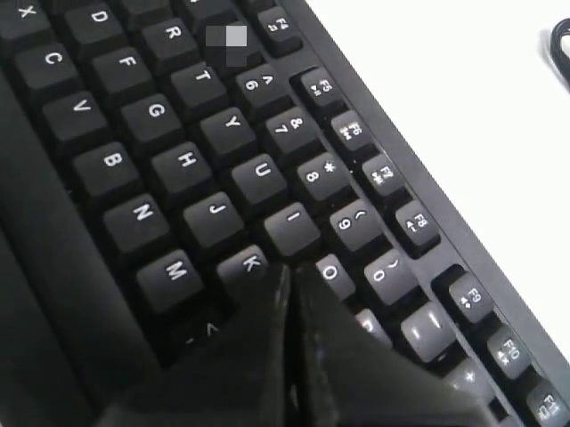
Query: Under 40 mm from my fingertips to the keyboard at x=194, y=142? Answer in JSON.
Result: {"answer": false}
